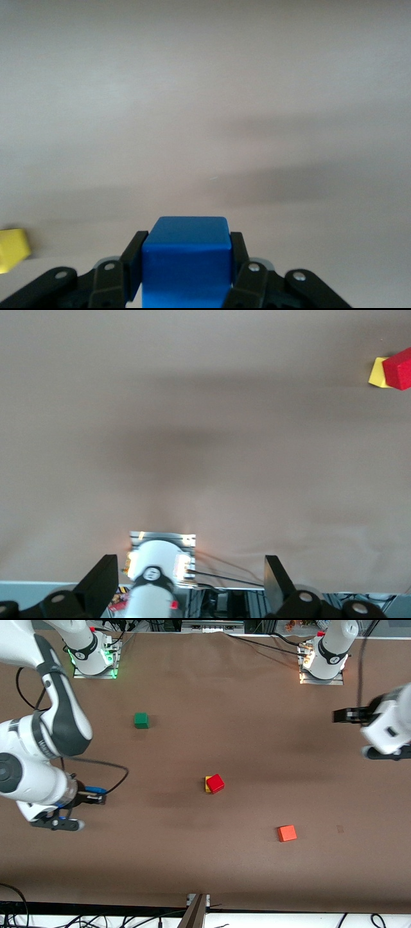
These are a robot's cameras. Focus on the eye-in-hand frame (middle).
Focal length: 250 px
- What's the depth to pixel (198, 328) (centimetres)? Digits only.
= 47.0
- Quick one: depth of the red block near (399, 367) (centimetres)? Digits only.
= 42.3
- How far do you reckon the red block near (399, 367) is from the yellow cube near (377, 373) (centimetres)? Digits only.
= 7.5
- How far apart, point to point, are pixel (259, 359) and pixel (204, 580) (centimetres)? Digits only.
= 73.3
